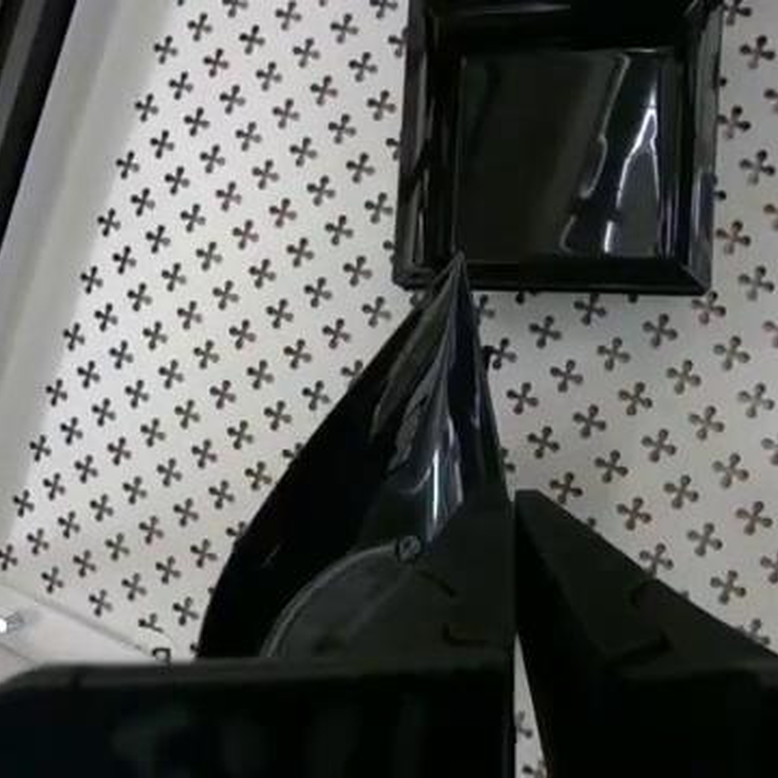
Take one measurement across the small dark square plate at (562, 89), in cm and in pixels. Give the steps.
Actual span ≈ 6.5 cm
Opposite edges: (404, 139), (715, 148)
Span in pixels = √((715 - 404)² + (148 - 139)²) = 311 px
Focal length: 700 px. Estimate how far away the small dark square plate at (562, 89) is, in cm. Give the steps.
Distance = focal length · actual span / span in pixels = 700 · 6.5 / 311 = 14.6 cm
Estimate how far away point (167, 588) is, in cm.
18.0
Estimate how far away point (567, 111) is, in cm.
15.0
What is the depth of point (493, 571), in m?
0.08
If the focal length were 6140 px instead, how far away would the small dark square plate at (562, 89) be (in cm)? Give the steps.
Distance = focal length · actual span / span in pixels = 6140 · 6.5 / 311 = 128.3 cm
